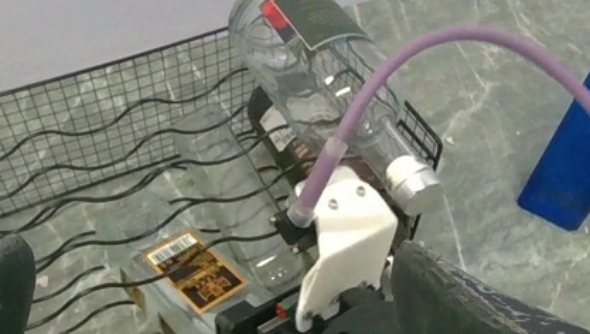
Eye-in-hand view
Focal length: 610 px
The distance from the camera to the top bottle at <317, 58> comes out to 45.5 cm.
By my estimate, the spot at pixel <195, 38> is 69.5 cm from the camera.
As for the spot at pixel <169, 140> and the spot at pixel <283, 23>, the farther away is the spot at pixel <169, 140>.
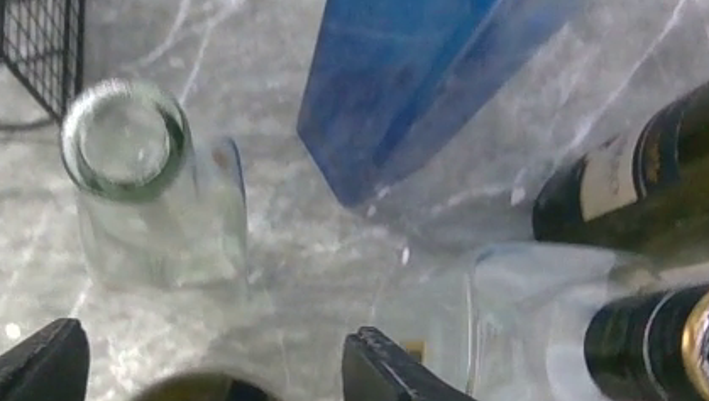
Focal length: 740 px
The distance from the camera to the blue bottle at <452, 0> comes out to 20.6 cm.
By my estimate, the spot at pixel <324, 300> is 41.8 cm from the camera.
As for the spot at pixel <368, 293> and the spot at pixel <515, 325>, the farther away is the spot at pixel <368, 293>.
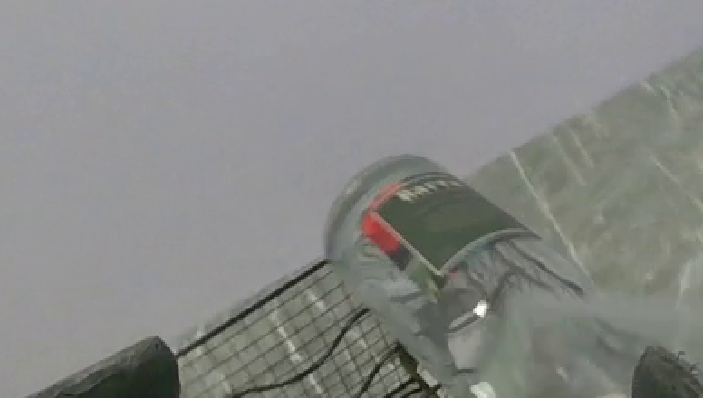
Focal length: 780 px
The distance from the camera to the spot at pixel <317, 44> comes out to 62.9 cm.
By my estimate, the spot at pixel <292, 149> is 66.0 cm from the camera.
